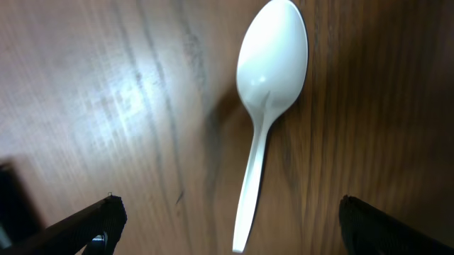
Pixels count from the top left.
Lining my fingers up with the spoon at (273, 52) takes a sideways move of twenty-four millimetres right.
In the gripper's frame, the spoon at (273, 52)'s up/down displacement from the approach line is fifty-four millimetres up.
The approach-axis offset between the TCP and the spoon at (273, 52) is fifty-six millimetres.
